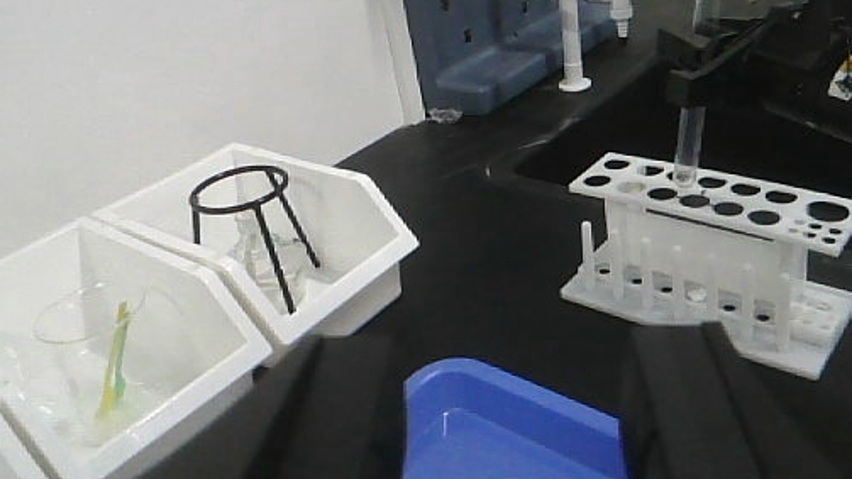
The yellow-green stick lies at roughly 62.8 centimeters from the camera.
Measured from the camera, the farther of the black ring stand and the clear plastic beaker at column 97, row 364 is the black ring stand.
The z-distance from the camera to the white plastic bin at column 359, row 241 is 75.2 centimeters.
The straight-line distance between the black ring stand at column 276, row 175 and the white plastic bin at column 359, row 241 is 9.4 centimeters.
